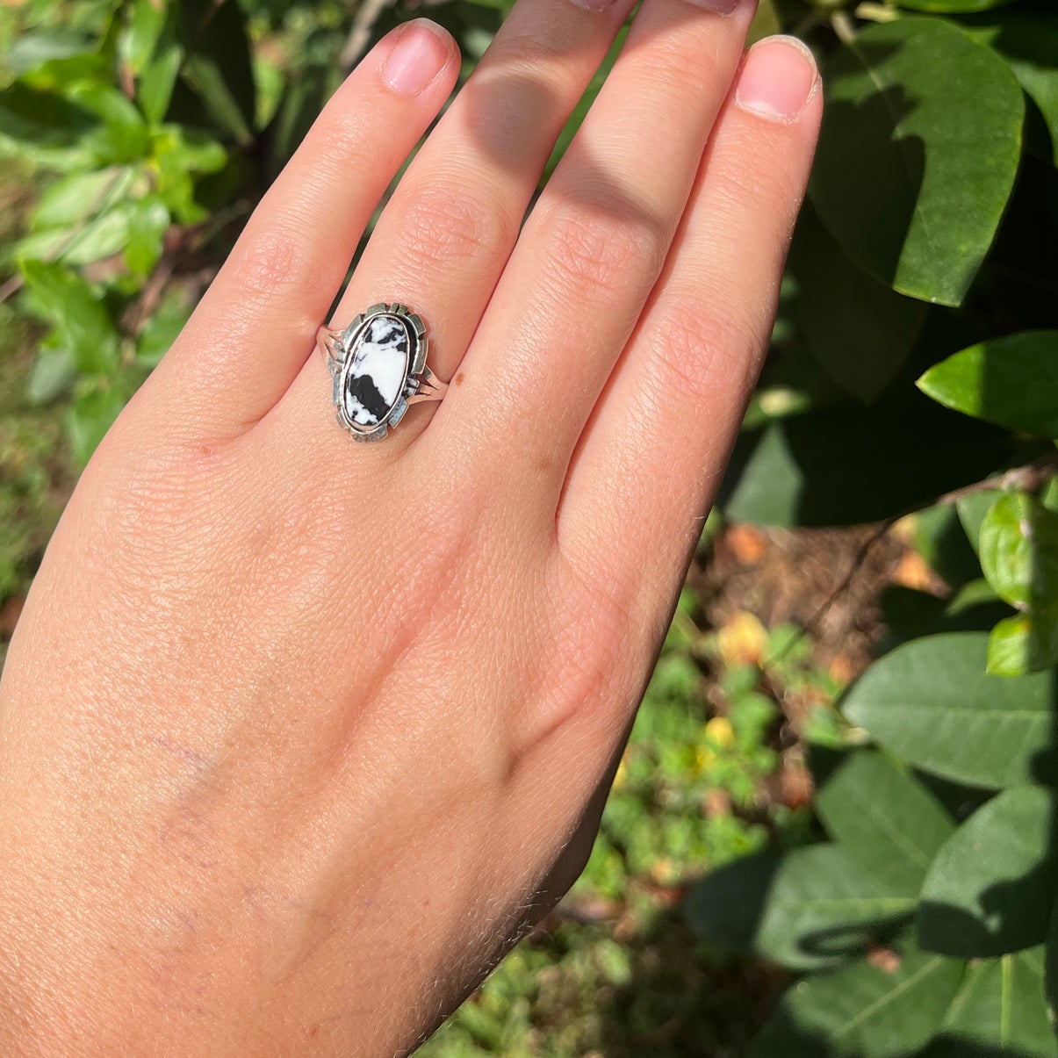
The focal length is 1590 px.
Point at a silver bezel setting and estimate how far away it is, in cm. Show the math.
Location: (407, 383)
Opposite edges: (356, 441), (397, 305)
Size in pixels = √((397 − 356)² + (441 − 305)²) = 142 px
True size ≈ 2.0 cm
Depth = focal length × true size ÷ size in pixels = 1590 × 2.0 ÷ 142 = 22.4 cm
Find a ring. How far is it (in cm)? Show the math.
Location: (378, 370)
Opposite edges: (367, 441), (390, 305)
Size in pixels = √((390 − 367)² + (441 − 305)²) = 138 px
True size ≈ 2.0 cm
Depth = focal length × true size ÷ size in pixels = 1590 × 2.0 ÷ 138 = 23.0 cm
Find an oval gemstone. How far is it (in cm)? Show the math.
Location: (376, 370)
Opposite edges: (360, 428), (391, 313)
Size in pixels = √((391 − 360)² + (428 − 313)²) = 119 px
True size ≈ 1.7 cm
Depth = focal length × true size ÷ size in pixels = 1590 × 1.7 ÷ 119 = 22.7 cm
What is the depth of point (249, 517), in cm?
22.7
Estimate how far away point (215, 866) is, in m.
0.215
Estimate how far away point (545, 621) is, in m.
0.225
